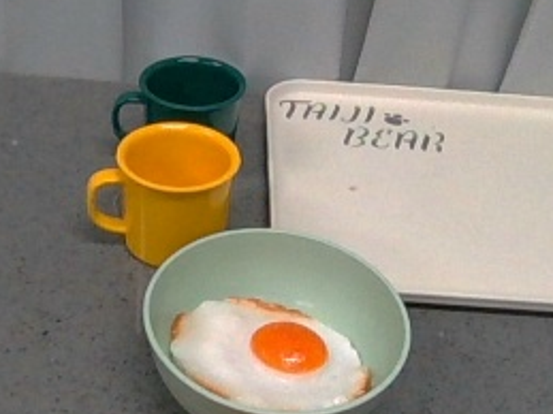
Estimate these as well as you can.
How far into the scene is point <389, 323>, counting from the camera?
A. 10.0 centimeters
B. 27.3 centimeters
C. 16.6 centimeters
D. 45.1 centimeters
D
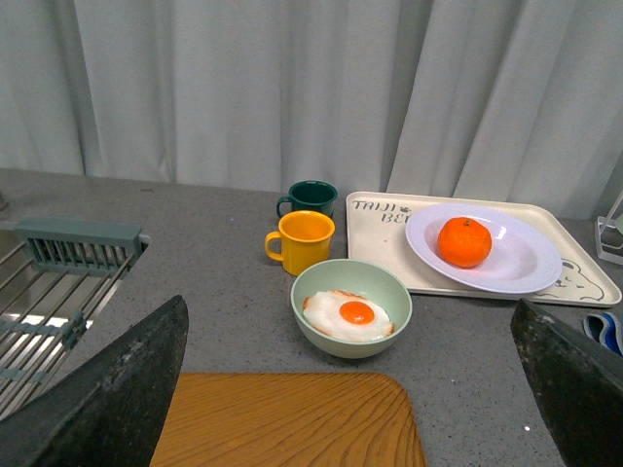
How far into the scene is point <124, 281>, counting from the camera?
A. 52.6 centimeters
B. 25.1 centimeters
A
